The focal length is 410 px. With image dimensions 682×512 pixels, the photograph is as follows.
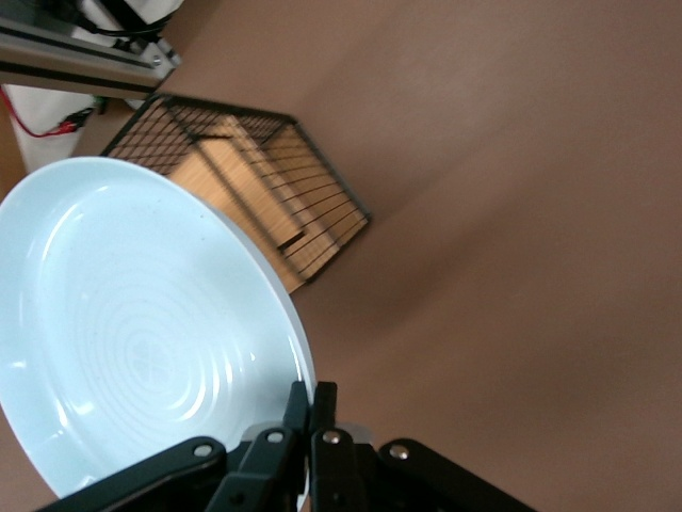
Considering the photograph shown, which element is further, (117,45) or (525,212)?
(117,45)

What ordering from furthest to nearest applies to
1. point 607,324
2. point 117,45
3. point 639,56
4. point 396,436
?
point 396,436 → point 117,45 → point 607,324 → point 639,56

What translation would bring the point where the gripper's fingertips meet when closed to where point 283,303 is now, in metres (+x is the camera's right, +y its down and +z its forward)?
(-0.011, -0.043, -0.013)

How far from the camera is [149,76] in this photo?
1.624ft

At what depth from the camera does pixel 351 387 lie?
583mm

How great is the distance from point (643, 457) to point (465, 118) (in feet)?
1.521

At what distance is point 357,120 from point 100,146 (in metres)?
0.360

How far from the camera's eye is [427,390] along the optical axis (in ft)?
1.815

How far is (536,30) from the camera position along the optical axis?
0.412 m

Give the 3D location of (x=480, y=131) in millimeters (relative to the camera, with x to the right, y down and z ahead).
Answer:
(150, -138, 452)

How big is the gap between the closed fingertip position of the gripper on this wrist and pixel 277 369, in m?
0.022

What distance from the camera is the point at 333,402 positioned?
14.5cm

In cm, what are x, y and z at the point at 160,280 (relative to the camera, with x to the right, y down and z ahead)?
(-8.2, 1.0, 18.3)

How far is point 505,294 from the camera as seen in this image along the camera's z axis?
0.493 meters

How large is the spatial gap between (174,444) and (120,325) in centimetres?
6.3

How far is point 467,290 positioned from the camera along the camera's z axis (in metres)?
0.503

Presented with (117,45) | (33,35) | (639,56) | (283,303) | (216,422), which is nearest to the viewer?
(283,303)

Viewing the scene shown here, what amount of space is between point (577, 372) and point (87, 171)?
537mm

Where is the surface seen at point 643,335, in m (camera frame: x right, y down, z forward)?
(0.341, 0.089, 0.465)

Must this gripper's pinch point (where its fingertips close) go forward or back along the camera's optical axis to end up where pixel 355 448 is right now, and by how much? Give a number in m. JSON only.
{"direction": "back", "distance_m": 0.047}

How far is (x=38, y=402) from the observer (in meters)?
0.210

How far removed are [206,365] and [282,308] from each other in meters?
0.063

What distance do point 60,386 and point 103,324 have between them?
0.048 meters

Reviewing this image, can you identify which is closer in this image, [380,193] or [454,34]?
[454,34]

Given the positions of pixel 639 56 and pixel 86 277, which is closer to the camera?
pixel 86 277

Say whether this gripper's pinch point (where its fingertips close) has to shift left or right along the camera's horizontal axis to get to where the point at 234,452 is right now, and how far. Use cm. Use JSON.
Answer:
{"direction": "left", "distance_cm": 2.1}

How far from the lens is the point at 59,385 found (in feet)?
0.699
